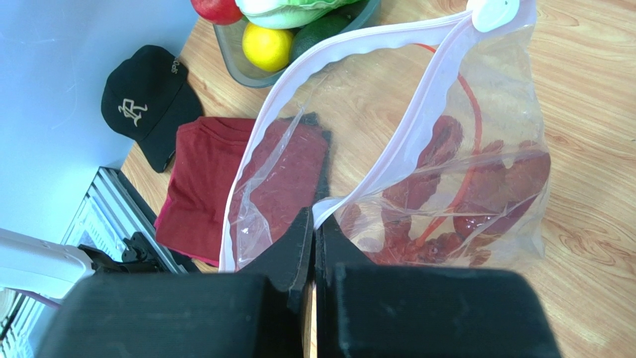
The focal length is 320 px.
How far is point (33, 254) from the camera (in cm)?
39.5
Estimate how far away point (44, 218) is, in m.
0.72
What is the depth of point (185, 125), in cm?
52.7
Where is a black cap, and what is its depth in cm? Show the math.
Position in the image: (145, 101)
Endpoints: (124, 136), (188, 70)
Apparent size = sqrt((188 - 124)^2 + (136 - 70)^2) = 92 px
Actual size: about 17.4 cm
Depth = focal length * actual size / apparent size = 320 * 17.4 / 92 = 60.5 cm
